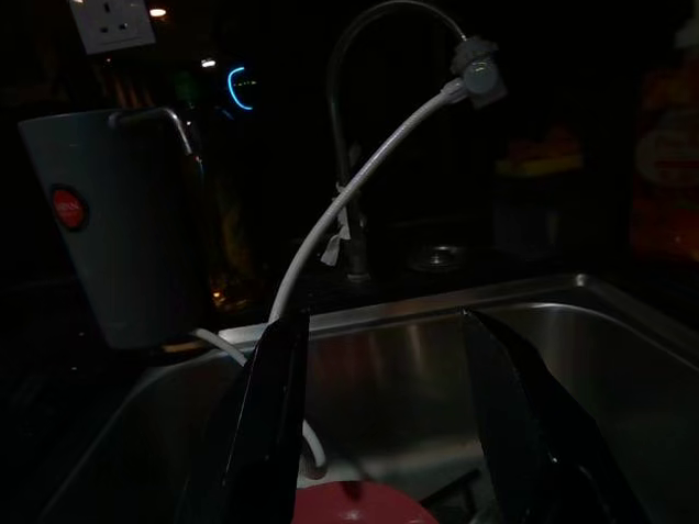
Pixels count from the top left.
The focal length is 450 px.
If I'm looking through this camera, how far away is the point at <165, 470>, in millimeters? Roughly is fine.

462

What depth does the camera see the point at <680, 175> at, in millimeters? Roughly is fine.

440

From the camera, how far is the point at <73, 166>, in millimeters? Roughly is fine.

404

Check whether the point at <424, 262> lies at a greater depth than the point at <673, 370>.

yes

